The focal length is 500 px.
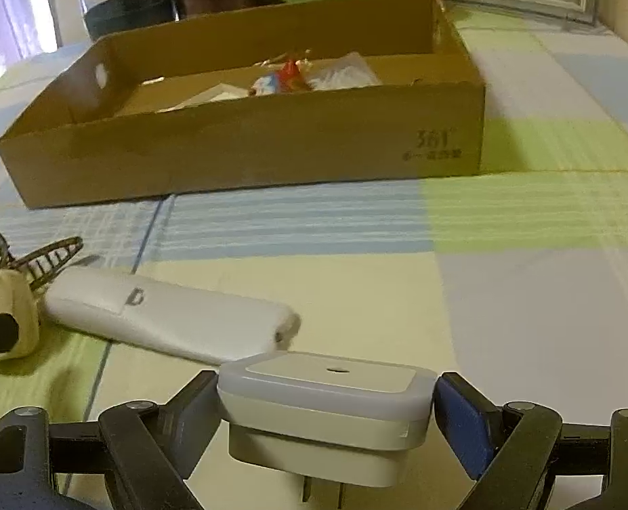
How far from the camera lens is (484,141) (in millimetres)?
341

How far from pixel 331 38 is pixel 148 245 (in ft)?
0.925

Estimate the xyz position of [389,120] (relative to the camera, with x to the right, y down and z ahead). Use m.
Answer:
(0.044, -0.079, 0.288)

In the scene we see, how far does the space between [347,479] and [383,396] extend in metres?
0.025

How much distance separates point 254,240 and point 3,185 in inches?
10.52

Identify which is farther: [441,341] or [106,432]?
[441,341]

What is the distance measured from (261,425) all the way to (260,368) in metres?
0.015

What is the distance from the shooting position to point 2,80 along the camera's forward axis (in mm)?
621

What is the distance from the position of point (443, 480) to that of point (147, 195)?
265 mm

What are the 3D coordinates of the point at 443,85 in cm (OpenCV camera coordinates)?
(7.3, -9.6, 27.1)

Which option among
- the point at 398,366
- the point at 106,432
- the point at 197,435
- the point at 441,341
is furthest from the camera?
the point at 441,341

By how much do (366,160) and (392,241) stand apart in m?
0.061

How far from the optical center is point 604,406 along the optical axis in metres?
0.185

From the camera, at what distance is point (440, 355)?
21.9 cm

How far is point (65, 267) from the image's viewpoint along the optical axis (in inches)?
11.83

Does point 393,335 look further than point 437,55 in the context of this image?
No

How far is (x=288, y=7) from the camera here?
441 millimetres

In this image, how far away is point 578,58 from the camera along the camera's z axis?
441 mm

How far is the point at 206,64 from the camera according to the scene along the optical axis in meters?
0.482

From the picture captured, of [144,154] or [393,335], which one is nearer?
[393,335]

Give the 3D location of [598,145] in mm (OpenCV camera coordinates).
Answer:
(208, -81, 324)

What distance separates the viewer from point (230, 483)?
0.606 ft

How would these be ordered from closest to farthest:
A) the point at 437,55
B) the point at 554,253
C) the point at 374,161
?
the point at 554,253
the point at 374,161
the point at 437,55
